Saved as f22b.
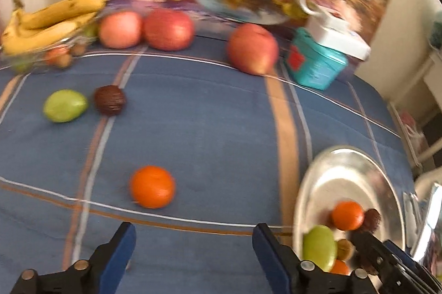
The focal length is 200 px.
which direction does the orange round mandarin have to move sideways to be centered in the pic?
Right
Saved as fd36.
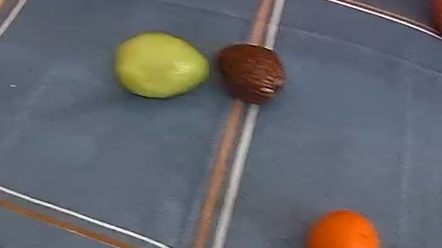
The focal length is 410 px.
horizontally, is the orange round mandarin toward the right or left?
Right
